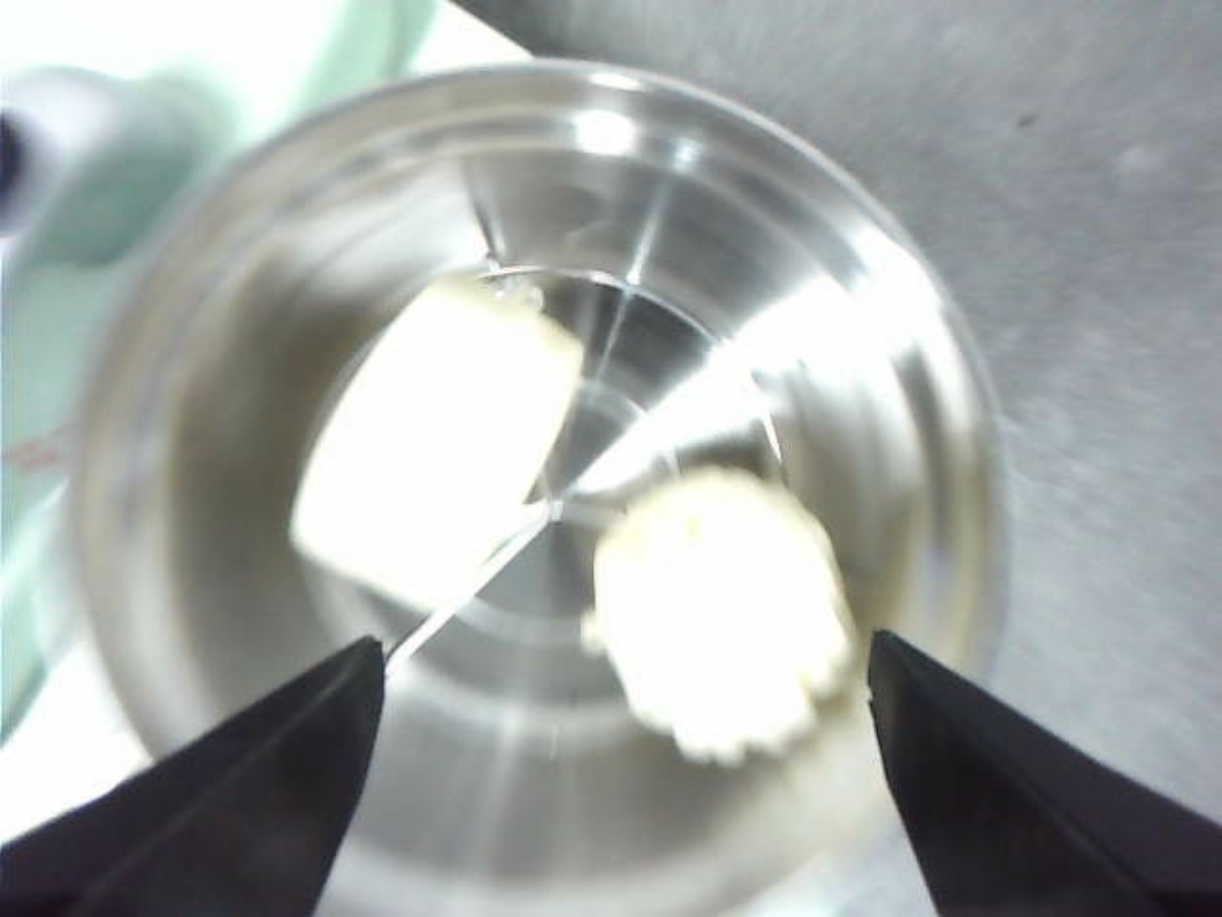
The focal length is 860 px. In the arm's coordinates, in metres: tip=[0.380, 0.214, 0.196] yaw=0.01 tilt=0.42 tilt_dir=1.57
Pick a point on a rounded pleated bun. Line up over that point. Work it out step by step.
Rounded pleated bun: pixel (728, 614)
Spot straight below the gripper: (627, 614)
Gap right in the picture ≈ 0.019 m
Gap up in the picture ≈ 0.002 m
Picture right, in the arm's axes = (cos(yaw), sin(yaw)) = (cos(0.01), sin(0.01)) = (1.000, 0.010)
Picture up, in the arm's axes = (-sin(yaw), cos(yaw)) = (-0.010, 1.000)
Move = gap right × picture right + gap up × picture up = 0.019 × (1.000, 0.010) + 0.002 × (-0.010, 1.000) = (0.019, 0.002) m
New position = tip + move = (0.380, 0.214) + (0.019, 0.002) = (0.399, 0.216) m
Length of the move = √(0.019² + 0.002²) = 0.019 m
Lined up to begin with (within 0.02 m)? 0.019 < 0.02, so yes
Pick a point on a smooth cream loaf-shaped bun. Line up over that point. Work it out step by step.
Smooth cream loaf-shaped bun: pixel (434, 444)
Spot straight below the gripper: (627, 614)
Gap right in the picture ≈ -0.036 m
Gap up in the picture ≈ 0.033 m
Picture right, in the arm's axes = (cos(yaw), sin(yaw)) = (cos(0.01), sin(0.01)) = (1.000, 0.010)
Picture up, in the arm's axes = (-sin(yaw), cos(yaw)) = (-0.010, 1.000)
Move = gap right × picture right + gap up × picture up = -0.036 × (1.000, 0.010) + 0.033 × (-0.010, 1.000) = (-0.036, 0.033) m
New position = tip + move = (0.380, 0.214) + (-0.036, 0.033) = (0.344, 0.247) m
Length of the move = √((-0.036)² + 0.033²) = 0.049 m
Lined up to begin with (within 0.02 m)? 0.049 ≥ 0.02, so no
